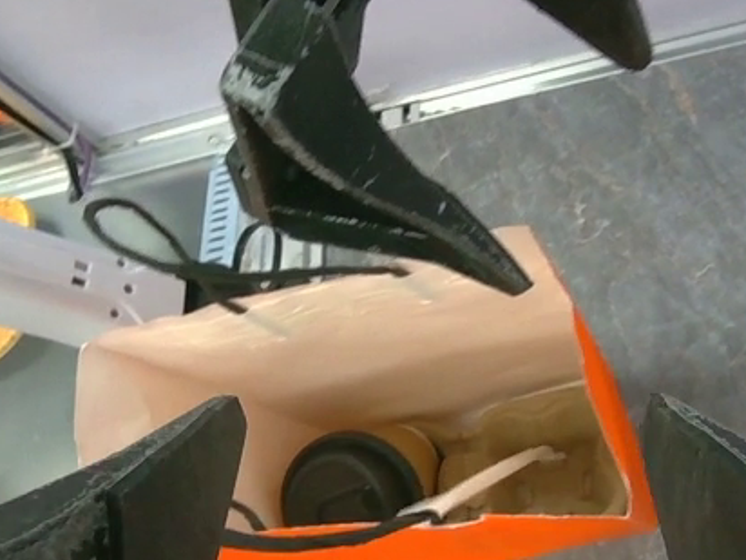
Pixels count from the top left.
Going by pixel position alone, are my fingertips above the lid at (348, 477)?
Yes.

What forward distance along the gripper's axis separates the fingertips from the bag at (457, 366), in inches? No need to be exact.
6 in.

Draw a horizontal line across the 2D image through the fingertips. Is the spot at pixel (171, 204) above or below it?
Above.

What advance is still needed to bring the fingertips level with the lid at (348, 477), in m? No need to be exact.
0.11 m.

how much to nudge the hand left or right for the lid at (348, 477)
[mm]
Left 55 mm.

